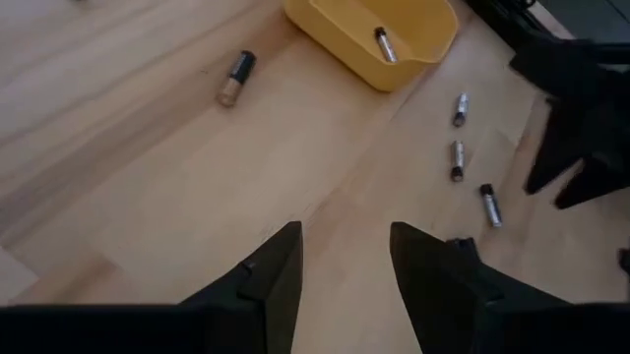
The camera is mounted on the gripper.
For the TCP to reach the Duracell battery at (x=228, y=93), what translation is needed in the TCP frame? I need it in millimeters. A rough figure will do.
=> 77 millimeters to the left, then 35 millimeters up, then 148 millimeters forward
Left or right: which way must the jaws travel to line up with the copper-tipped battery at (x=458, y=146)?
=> right
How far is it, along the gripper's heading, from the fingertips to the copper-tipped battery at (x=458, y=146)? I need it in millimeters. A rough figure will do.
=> 216 millimeters
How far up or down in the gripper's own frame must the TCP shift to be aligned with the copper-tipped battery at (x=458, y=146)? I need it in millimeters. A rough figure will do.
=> 22 millimeters down
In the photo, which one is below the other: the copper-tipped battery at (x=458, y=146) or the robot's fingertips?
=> the robot's fingertips
